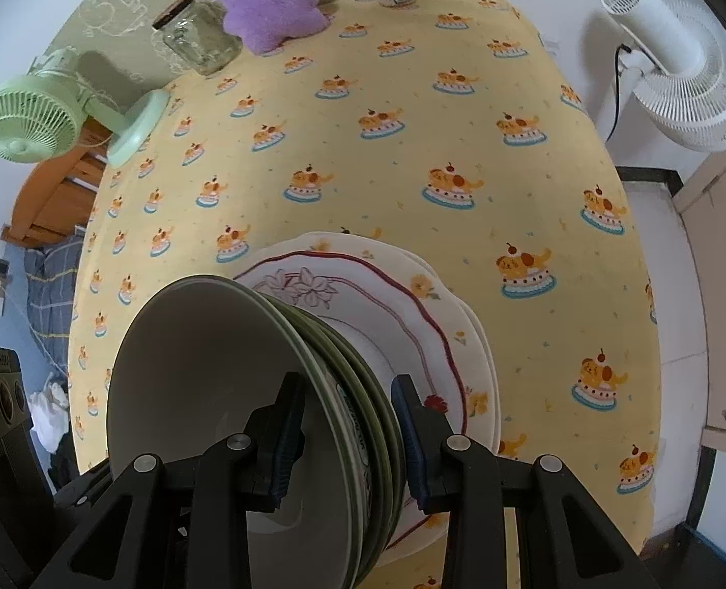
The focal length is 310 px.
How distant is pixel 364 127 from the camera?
239 millimetres

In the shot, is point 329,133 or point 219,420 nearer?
point 219,420

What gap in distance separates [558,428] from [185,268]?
33.2cm

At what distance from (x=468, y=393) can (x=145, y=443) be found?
156 millimetres

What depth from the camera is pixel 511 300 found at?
17.9 cm

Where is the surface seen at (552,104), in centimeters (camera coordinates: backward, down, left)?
(-19.3, -16.1, -16.3)

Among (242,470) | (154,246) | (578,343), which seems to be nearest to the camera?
(242,470)

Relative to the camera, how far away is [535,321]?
17.1 cm

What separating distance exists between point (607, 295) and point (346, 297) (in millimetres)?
168

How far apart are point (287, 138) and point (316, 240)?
147 mm

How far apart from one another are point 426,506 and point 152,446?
127 mm

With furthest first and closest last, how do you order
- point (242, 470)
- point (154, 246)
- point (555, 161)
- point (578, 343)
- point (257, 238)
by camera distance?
point (154, 246) > point (257, 238) > point (555, 161) > point (578, 343) > point (242, 470)

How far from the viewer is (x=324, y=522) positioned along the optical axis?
106 millimetres

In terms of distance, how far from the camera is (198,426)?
12.9 cm

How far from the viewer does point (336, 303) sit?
17.1 cm

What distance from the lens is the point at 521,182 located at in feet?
0.626

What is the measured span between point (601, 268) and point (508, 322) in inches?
3.11

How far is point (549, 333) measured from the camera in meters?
0.167

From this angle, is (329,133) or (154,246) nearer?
(329,133)

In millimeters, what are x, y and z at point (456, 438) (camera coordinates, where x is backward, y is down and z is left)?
(-79, 40, -27)

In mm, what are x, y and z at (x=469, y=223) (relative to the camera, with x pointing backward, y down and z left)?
(-197, -47, -71)

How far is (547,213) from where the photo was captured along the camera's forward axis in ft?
0.596

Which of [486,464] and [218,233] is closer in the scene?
[486,464]
